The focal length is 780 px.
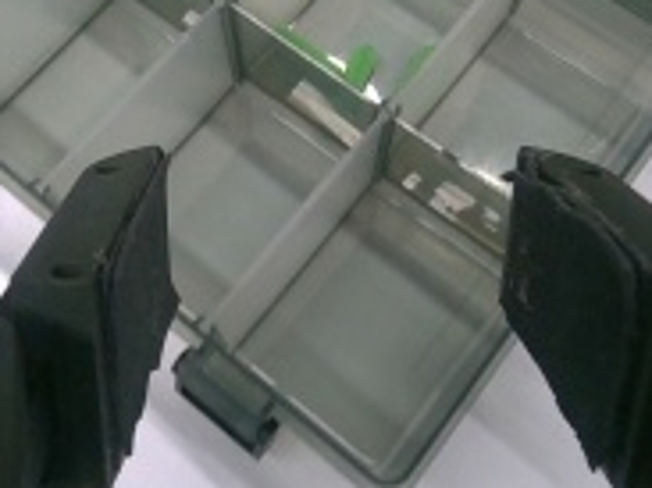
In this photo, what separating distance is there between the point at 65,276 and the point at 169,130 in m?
0.13

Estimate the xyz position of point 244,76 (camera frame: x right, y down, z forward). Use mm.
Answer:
(-23, -47, 212)

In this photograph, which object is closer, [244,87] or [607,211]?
[607,211]

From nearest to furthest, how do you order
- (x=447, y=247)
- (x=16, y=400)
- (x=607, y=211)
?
(x=16, y=400) < (x=607, y=211) < (x=447, y=247)

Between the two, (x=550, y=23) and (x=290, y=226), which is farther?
(x=550, y=23)

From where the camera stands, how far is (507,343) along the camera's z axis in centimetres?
16.1

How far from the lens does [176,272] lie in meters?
0.20

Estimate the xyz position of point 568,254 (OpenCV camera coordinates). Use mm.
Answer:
(27, 1, 89)

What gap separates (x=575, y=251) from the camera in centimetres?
8.7

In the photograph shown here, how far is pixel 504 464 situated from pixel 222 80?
0.397 ft

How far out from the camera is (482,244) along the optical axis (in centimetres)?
20.0

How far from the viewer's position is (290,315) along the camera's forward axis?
0.20m

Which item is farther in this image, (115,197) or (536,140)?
(536,140)

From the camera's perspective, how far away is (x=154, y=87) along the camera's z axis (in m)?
0.18

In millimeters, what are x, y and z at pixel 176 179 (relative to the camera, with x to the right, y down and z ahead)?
(-41, -18, 209)

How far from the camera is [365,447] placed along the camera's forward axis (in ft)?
0.63

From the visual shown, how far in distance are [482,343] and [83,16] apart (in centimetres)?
14.4

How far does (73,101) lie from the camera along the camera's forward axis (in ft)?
0.70

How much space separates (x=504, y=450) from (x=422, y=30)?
116mm

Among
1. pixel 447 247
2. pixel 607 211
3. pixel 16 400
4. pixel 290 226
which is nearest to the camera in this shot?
pixel 16 400

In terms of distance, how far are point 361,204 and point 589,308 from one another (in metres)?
0.13

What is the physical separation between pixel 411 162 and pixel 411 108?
0.044 ft

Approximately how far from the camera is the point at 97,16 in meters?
0.22
